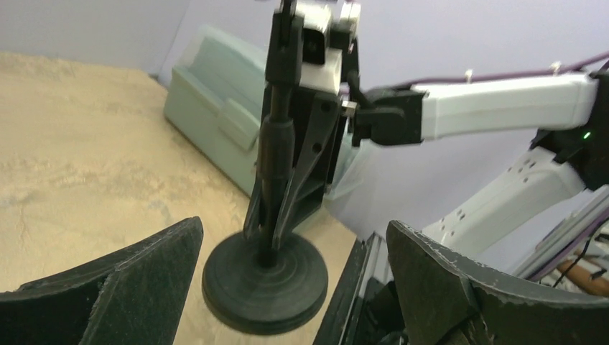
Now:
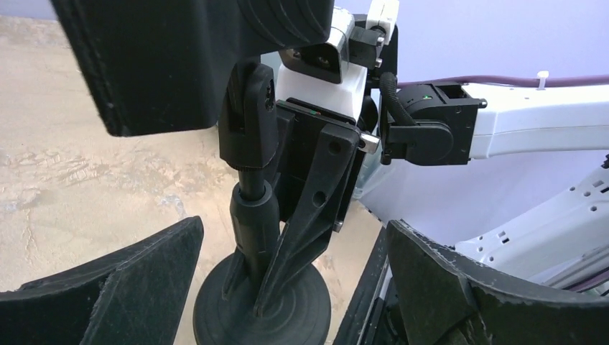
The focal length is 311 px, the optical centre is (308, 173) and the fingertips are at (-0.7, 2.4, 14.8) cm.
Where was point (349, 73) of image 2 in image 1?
[330, 58]
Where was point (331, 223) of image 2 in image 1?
[323, 182]
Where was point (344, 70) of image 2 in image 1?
[326, 54]
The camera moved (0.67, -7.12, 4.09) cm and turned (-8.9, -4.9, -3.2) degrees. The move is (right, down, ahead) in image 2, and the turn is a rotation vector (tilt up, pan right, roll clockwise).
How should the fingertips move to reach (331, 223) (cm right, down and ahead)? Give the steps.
In image 1: (323, 182)
Lens distortion: small
With the camera's turn undone = (323, 182) rotated by (8.9, 4.9, 3.2) degrees = (351, 135)
Shift in y = 135 − 223 = -88 px
Pixels from centre = 135 − 173 = -38 px
Depth = (focal length × move down − pixels from centre × move ahead) ÷ shift = (311 × (-7.12) − (-38) × 4.09) ÷ (-88) = (-2214.32 − (-155.42)) ÷ (-88) = -2058.9 ÷ (-88) = 23.4 cm
Right of the camera = (x − centre x) × depth ÷ focal length = (331 − 308) × 23.4 ÷ 311 = 1.7 cm
Down from the camera = (y − centre y) × depth ÷ focal length = (223 − 173) × 23.4 ÷ 311 = 3.8 cm
From the fingertips = (right, down, depth) − fingertips = (1.7, 3.8, 23.4) − (-0.7, 2.4, 14.8) = (2.4, 1.4, 8.6) cm
Between the fingers? no
